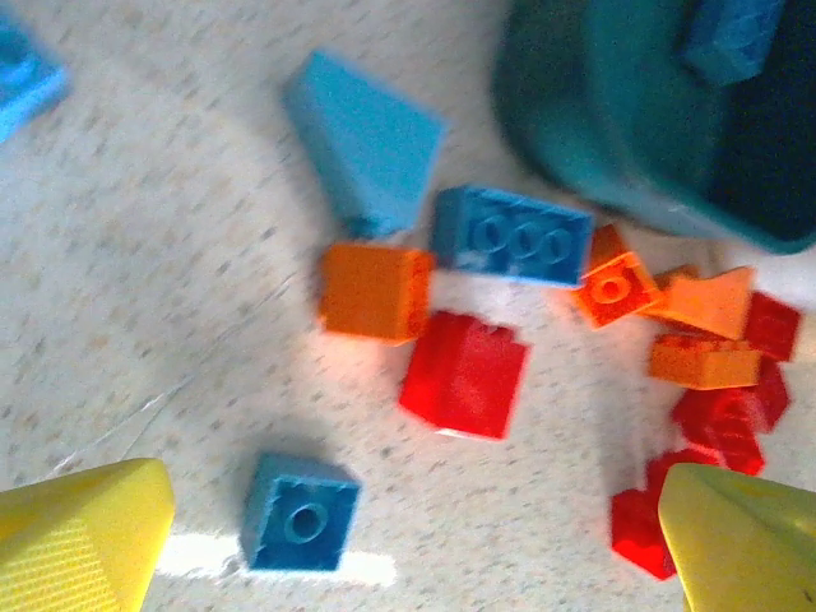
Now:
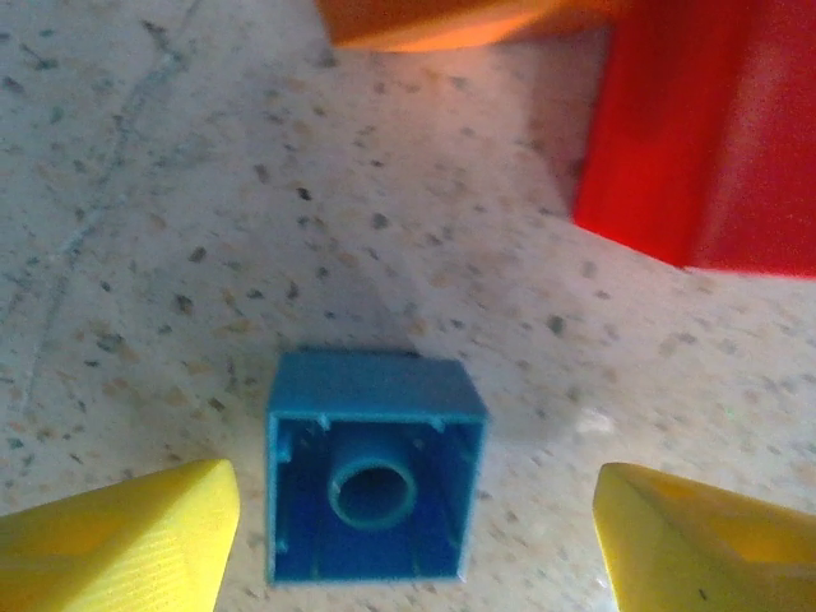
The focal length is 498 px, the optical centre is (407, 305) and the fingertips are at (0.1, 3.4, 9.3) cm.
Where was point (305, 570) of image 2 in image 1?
[270, 563]
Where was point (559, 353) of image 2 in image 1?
[386, 466]
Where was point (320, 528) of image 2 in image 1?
[275, 543]
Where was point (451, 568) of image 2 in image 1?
[335, 565]
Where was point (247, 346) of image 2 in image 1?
[241, 451]
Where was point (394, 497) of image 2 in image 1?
[313, 527]
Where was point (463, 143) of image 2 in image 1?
[358, 367]
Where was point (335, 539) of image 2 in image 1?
[285, 548]
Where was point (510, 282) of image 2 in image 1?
[369, 429]
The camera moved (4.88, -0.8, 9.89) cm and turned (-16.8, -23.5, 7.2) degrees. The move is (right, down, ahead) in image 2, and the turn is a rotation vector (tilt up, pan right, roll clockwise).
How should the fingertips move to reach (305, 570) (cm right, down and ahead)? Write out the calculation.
Same point in image 1: (270, 563)
Lens distortion: small
Corrected for the turn = (270, 563) rotated by (16.8, 23.5, -7.2) degrees = (503, 396)
Parallax in x = 503 − 305 = 198 px
Pixels from centre = 503 − 407 = 96 px
Depth = (focal length × move right − pixels from centre × move ahead) ÷ parallax = (498 × 4.88 − 96 × 9.89) ÷ 198 = (2430.24 − 949.44) ÷ 198 = 1480.8 ÷ 198 = 7.5 cm
Right of the camera = (x − centre x) × depth ÷ focal length = (305 − 407) × 7.5 ÷ 498 = -1.5 cm
Down from the camera = (y − centre y) × depth ÷ focal length = (570 − 305) × 7.5 ÷ 498 = 4.0 cm
Offset = (right, down, depth) − fingertips = (-1.5, 4.0, 7.5) − (0.1, 3.4, 9.3) = (-1.6, 0.6, -1.8) cm
Would the fingertips close on that exact spot? yes
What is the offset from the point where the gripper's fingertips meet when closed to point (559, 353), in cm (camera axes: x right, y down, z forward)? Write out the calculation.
Same point in image 1: (386, 466)
Lens distortion: small
Corrected for the turn = (386, 466) rotated by (16.8, 23.5, -7.2) degrees = (608, 307)
Parallax in x = 608 − 559 = 49 px
Pixels from centre = 608 − 407 = 201 px
Depth = (focal length × move right − pixels from centre × move ahead) ÷ parallax = (498 × 4.88 − 201 × 9.89) ÷ 49 = (2430.24 − 1987.89) ÷ 49 = 442.35 ÷ 49 = 9.0 cm
Right of the camera = (x − centre x) × depth ÷ focal length = (559 − 407) × 9.0 ÷ 498 = 2.7 cm
Down from the camera = (y − centre y) × depth ÷ focal length = (353 − 305) × 9.0 ÷ 498 = 0.9 cm
Offset = (right, down, depth) − fingertips = (2.7, 0.9, 9.0) − (0.1, 3.4, 9.3) = (2.6, -2.5, -0.3) cm
Would the fingertips close on that exact spot? no
